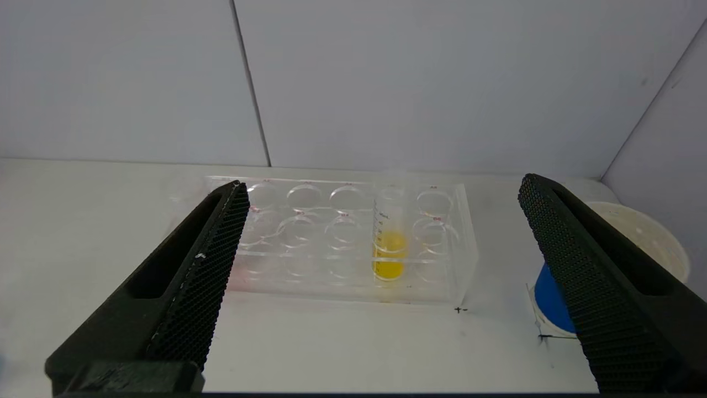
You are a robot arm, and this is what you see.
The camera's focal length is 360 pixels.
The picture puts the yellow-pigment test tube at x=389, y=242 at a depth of 266 millimeters.
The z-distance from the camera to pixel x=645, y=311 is 71 millimeters.
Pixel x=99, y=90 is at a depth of 376 millimeters.
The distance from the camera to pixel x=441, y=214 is 301 millimeters.
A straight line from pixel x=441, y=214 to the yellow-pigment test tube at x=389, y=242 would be 62 millimeters long.
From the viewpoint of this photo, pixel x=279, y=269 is 330 millimeters away.
